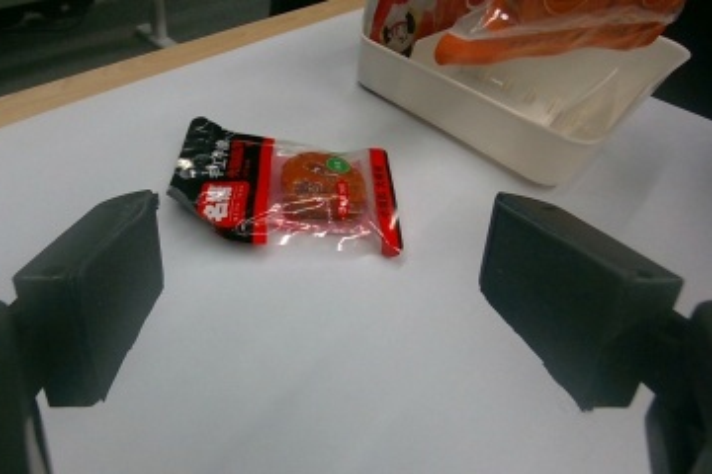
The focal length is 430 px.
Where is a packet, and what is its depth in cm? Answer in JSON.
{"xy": [277, 192], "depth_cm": 28.9}
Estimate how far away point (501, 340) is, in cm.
24.9
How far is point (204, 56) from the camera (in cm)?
46.0
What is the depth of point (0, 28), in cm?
172.4
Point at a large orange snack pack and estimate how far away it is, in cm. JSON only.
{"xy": [517, 28], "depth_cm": 27.4}
